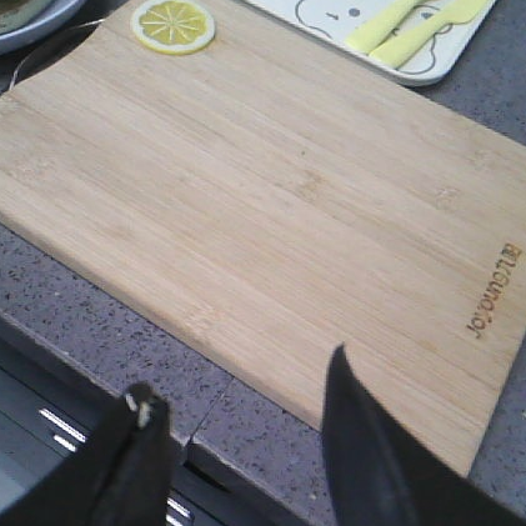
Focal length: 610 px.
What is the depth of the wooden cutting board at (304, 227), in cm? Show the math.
Real size ≈ 32.6 cm
Edges: (23, 84), (521, 338)
Apparent size = √((521 - 23)² + (338 - 84)²) = 559 px
Depth = focal length · real size / apparent size = 610 · 32.6 / 559 = 35.6 cm
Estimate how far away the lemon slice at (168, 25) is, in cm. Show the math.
Real size ≈ 5.7 cm
Edges: (131, 25), (214, 25)
Apparent size = 214 - 131 = 83 px
Depth = focal length · real size / apparent size = 610 · 5.7 / 83 = 41.9 cm
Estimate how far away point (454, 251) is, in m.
0.35
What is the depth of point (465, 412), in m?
0.30
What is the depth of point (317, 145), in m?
0.39
